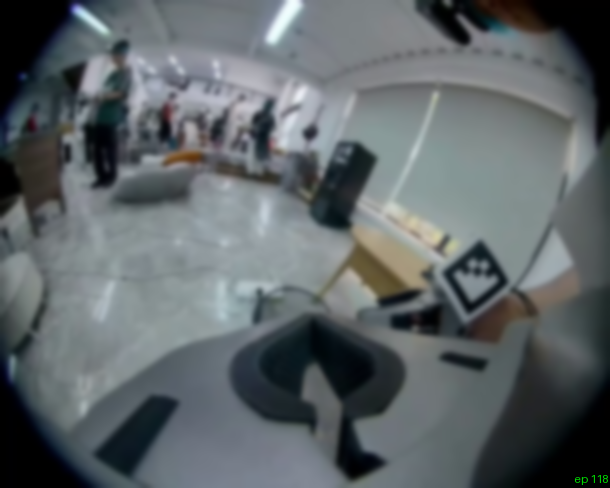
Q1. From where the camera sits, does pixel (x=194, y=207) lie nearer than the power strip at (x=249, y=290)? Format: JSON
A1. {"answer": false}

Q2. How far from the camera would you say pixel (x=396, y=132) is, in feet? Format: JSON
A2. {"answer_ft": 5.2}

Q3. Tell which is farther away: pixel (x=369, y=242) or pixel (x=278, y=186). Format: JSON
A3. {"answer": "pixel (x=278, y=186)"}

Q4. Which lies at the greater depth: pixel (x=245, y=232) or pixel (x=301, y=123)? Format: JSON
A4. {"answer": "pixel (x=301, y=123)"}

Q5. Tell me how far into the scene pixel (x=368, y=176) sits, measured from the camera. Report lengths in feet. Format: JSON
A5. {"answer_ft": 5.3}

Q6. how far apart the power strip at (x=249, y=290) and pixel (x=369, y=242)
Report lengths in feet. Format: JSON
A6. {"answer_ft": 1.9}

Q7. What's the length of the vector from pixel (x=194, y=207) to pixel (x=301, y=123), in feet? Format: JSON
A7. {"answer_ft": 13.0}

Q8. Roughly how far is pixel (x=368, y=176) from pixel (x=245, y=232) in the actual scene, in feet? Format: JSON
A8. {"answer_ft": 5.0}

